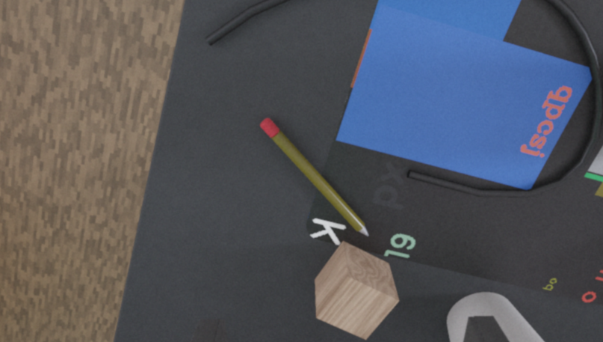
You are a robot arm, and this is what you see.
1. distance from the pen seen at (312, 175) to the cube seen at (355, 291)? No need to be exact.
9cm
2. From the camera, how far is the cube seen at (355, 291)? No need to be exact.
33cm
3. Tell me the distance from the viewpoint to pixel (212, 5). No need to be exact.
29cm
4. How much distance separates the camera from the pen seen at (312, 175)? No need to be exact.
33cm
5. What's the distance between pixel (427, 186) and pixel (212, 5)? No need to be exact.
20cm
